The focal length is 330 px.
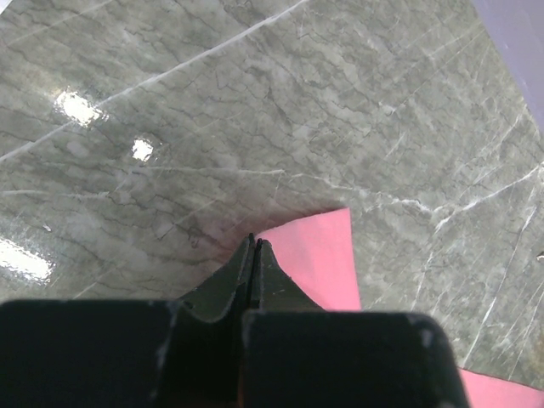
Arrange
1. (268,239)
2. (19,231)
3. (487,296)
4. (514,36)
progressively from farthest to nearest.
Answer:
(487,296), (514,36), (268,239), (19,231)

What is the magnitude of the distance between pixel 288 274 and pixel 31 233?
15.4 cm

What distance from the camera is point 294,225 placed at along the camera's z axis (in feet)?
0.762

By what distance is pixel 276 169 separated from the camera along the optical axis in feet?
0.719

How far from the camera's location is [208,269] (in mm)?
211

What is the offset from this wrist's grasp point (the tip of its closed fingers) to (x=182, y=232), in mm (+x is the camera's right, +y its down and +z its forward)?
(-47, -2, 50)

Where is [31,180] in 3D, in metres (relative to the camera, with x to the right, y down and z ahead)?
(-0.118, -0.013, 0.162)

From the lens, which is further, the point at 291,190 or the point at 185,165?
the point at 291,190

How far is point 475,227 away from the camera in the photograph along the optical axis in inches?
12.79

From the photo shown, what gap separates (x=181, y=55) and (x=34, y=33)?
67 mm

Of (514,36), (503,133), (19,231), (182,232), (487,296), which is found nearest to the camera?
(19,231)

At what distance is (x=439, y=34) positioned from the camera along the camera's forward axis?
0.260m

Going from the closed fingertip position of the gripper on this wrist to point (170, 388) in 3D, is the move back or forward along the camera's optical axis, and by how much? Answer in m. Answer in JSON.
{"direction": "back", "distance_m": 0.113}

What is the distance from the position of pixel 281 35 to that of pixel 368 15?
0.071 m

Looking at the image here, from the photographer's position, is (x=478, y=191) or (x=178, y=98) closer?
(x=178, y=98)

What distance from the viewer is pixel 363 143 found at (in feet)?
0.809

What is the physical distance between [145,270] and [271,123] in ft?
0.386

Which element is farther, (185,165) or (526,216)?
(526,216)

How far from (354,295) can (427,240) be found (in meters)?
0.089

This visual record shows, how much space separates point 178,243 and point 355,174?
136 mm

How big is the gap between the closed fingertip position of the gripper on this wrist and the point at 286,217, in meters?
0.082

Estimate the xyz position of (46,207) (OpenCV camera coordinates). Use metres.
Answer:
(-0.113, 0.001, 0.167)

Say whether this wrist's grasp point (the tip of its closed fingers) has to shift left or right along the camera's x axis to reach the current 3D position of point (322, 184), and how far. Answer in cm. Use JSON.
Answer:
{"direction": "right", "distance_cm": 4.3}

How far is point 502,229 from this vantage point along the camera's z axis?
0.347m

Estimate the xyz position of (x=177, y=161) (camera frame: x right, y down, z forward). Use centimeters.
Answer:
(-5.4, -2.6, 19.1)

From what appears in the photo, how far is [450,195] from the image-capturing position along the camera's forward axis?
0.300m

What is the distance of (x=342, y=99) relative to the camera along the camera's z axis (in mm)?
232
